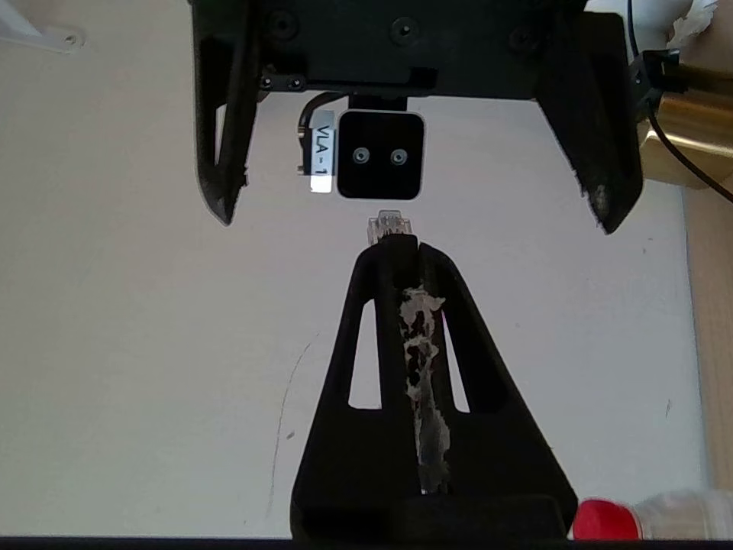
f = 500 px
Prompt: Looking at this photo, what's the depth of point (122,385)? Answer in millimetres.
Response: 423 mm.

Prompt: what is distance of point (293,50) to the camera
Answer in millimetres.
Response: 164 mm.

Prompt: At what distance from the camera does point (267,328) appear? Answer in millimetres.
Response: 456 mm.

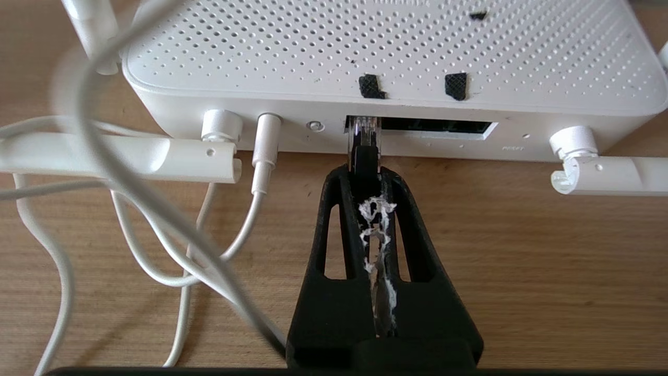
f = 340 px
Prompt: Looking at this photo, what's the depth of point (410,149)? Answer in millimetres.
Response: 138 mm.

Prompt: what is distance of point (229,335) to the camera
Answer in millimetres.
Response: 114 mm.

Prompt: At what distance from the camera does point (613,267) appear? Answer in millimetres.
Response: 128 mm.

